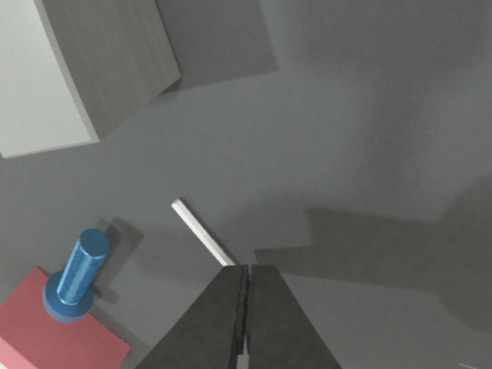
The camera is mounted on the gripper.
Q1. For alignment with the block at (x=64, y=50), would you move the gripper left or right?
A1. left

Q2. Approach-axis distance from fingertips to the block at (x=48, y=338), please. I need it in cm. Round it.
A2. about 2 cm

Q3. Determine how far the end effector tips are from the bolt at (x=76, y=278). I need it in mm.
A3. about 70 mm

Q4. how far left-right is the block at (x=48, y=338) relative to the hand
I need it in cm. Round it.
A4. left: 10 cm

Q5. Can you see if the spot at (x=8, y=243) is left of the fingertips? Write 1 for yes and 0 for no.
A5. 1

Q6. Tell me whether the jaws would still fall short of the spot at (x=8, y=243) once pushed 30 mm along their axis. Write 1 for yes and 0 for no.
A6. 1

